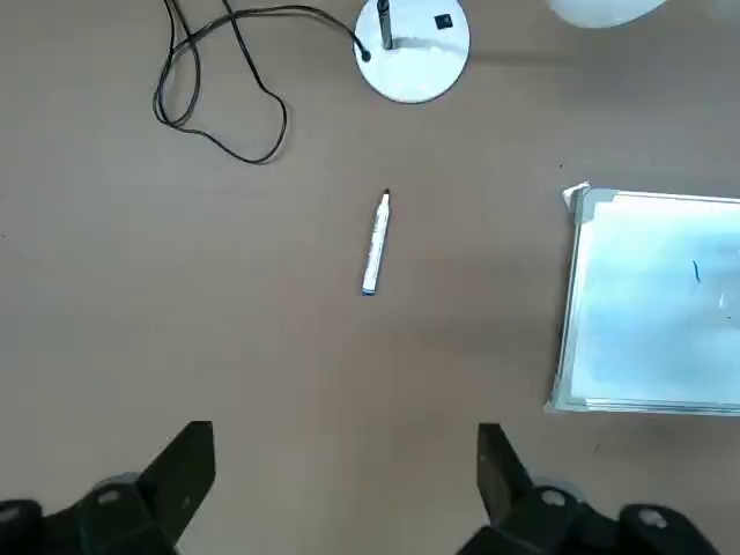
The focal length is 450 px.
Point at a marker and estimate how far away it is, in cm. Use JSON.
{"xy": [384, 208], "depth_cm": 56.6}
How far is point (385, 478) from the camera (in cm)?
62.4
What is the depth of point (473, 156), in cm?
56.5
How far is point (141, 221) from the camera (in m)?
0.57
